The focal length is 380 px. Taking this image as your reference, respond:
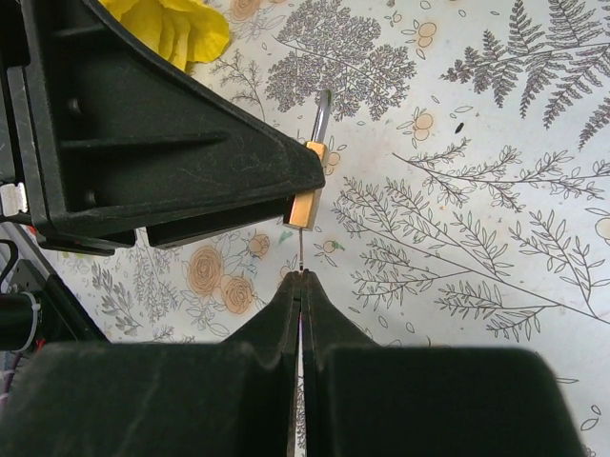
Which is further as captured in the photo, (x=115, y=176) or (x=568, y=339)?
(x=568, y=339)

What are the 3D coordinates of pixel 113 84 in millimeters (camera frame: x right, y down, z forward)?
(-62, -48, 121)

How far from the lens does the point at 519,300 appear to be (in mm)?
176

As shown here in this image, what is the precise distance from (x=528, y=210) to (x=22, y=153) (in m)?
0.203

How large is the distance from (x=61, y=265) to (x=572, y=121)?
0.483 metres

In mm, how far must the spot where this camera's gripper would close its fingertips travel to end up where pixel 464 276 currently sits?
93

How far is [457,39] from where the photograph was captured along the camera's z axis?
0.215 m

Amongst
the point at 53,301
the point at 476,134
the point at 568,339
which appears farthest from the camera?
the point at 53,301

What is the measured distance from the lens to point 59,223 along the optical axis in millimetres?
101

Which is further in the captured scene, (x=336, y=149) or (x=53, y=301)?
(x=53, y=301)

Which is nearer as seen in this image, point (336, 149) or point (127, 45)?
point (127, 45)

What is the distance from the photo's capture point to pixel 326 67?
0.865ft

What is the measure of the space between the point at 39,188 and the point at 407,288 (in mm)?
172

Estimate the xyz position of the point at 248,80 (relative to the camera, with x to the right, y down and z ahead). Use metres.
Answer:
(-0.047, -0.125, 0.305)

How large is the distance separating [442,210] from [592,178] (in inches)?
2.65

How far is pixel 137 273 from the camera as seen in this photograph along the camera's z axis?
34.2 centimetres

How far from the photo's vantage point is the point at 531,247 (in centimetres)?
17.8

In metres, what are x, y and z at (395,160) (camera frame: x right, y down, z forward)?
(0.054, -0.043, 0.223)

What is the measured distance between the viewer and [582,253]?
16.6cm

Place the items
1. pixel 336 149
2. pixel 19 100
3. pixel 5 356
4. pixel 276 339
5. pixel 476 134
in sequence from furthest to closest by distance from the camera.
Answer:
pixel 5 356 > pixel 336 149 > pixel 476 134 > pixel 19 100 > pixel 276 339

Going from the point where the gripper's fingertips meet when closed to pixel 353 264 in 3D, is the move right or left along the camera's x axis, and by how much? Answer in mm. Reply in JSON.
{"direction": "right", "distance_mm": 30}

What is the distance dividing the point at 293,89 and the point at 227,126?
6.63 inches

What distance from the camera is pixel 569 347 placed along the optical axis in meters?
0.163

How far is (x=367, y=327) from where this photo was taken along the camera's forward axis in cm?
21.5

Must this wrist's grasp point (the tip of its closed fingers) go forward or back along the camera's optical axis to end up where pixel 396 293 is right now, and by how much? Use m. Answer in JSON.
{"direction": "forward", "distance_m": 0.060}

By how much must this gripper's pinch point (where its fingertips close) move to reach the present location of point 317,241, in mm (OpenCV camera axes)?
(9, -14, 94)

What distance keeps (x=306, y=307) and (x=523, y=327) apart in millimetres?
125
